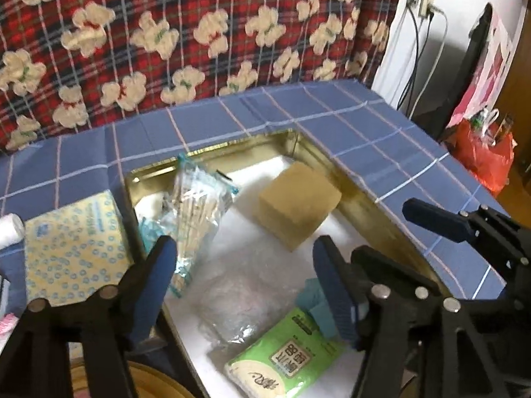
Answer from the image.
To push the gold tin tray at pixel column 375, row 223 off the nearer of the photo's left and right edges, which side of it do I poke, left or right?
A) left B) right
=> A
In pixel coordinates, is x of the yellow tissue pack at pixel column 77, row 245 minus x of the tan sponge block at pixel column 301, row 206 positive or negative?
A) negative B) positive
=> A
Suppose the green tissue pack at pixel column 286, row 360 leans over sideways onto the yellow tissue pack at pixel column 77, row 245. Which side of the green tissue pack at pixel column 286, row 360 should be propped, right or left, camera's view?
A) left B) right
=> A
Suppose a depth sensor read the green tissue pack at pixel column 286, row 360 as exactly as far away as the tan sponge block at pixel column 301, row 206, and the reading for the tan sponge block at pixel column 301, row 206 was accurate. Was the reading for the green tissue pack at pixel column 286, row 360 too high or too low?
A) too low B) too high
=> B
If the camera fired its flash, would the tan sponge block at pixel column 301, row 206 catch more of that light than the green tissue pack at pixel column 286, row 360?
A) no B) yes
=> A
